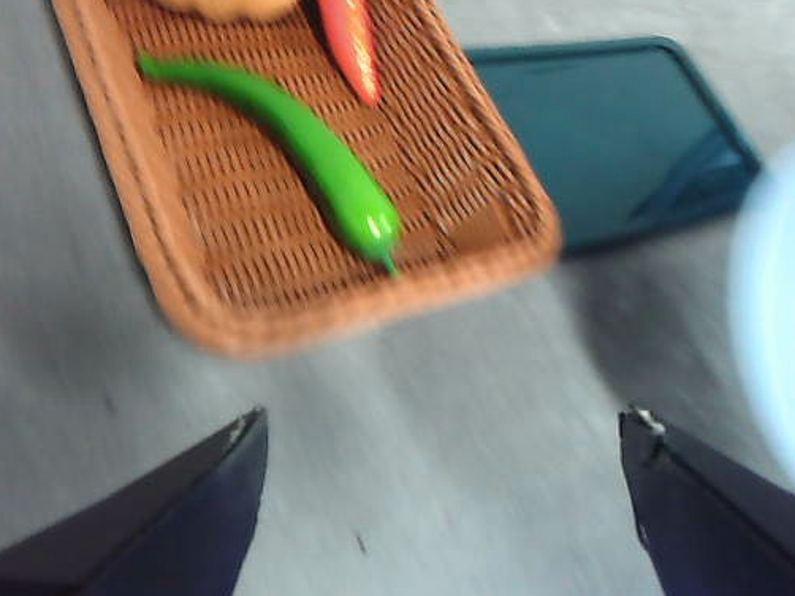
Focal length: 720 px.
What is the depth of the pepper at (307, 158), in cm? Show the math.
Actual size ~ 14.8 cm
Edges: (187, 59), (399, 235)
Size in the image = sqrt((399 - 187)**2 + (235 - 59)**2) = 276 px
Distance = focal length * actual size / size in the image = 720 * 14.8 / 276 = 38.6 cm
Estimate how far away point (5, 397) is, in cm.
29.6
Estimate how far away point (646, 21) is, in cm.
58.9
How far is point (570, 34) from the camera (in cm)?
54.5
